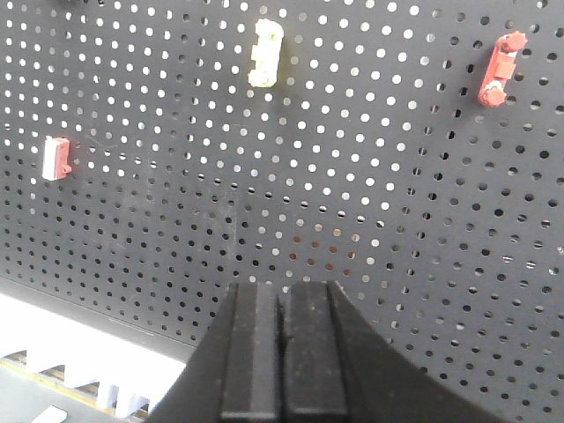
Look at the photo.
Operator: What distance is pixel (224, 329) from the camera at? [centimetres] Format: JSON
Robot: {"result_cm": 9.1}
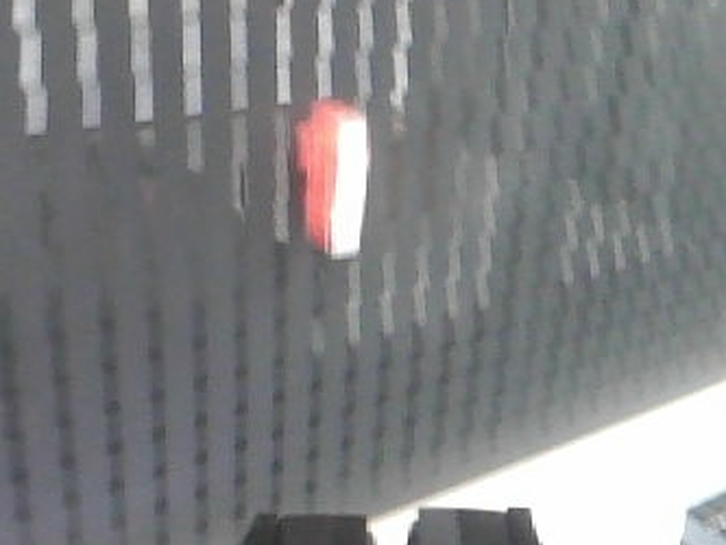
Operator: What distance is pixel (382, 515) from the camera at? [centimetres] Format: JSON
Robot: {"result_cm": 45.3}
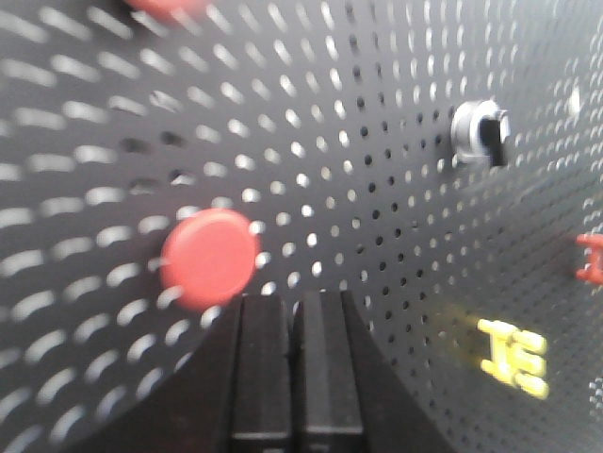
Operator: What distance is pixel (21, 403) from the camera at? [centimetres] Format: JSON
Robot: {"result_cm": 16.7}
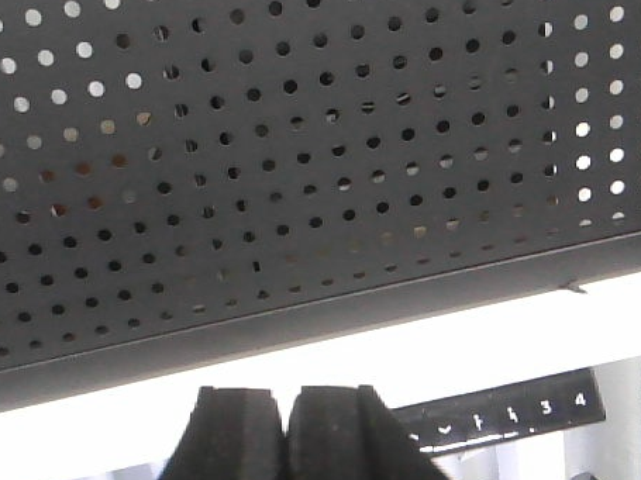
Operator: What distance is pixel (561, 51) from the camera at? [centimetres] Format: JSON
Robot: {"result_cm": 31.1}
